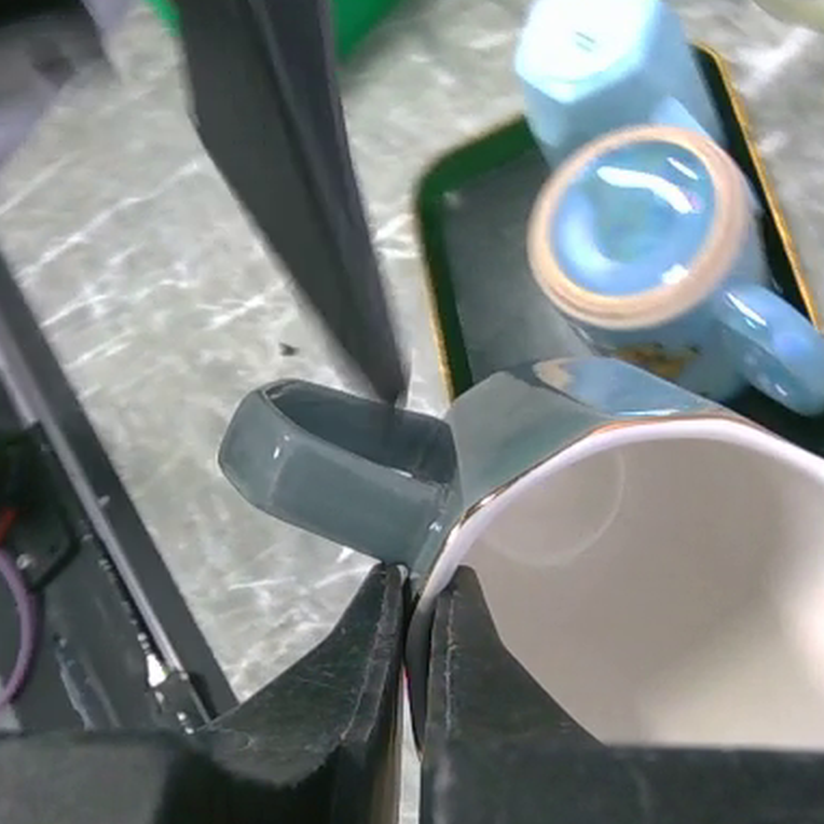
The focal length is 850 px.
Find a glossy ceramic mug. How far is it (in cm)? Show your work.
Position in the image: (602, 55)
Edge pixels: (523, 86), (692, 48)
Span in pixels = sqrt((692 - 523)**2 + (86 - 48)**2) = 173 px
Real span ~ 7.5 cm
Distance = focal length * real span / span in pixels = 850 * 7.5 / 173 = 36.8 cm
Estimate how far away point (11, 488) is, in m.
0.614
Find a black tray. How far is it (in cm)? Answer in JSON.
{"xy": [473, 203], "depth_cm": 49.2}
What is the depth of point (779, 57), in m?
0.432
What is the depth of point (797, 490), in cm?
14.4
